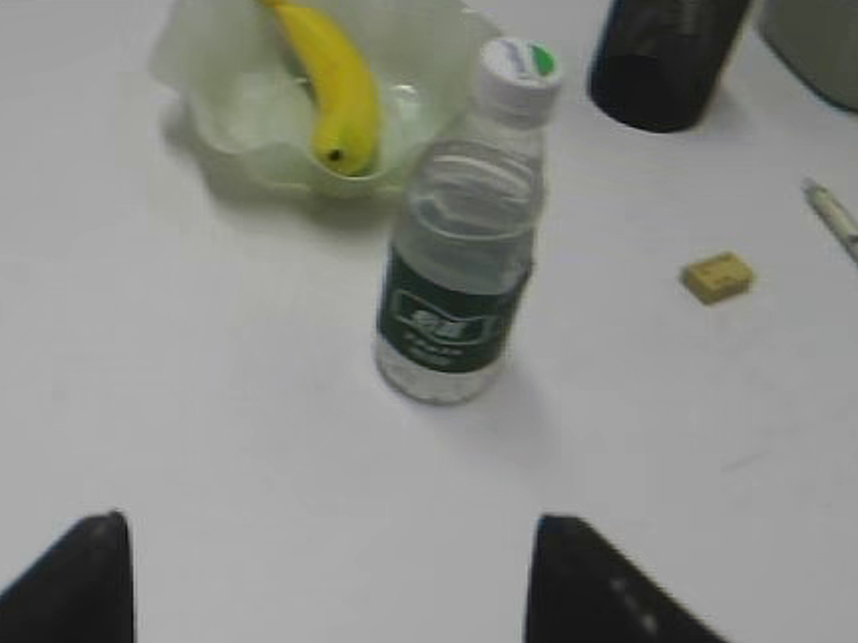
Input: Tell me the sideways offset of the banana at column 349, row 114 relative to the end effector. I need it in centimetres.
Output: right 1.8 centimetres
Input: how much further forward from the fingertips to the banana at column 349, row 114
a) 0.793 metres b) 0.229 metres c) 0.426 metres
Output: c) 0.426 metres
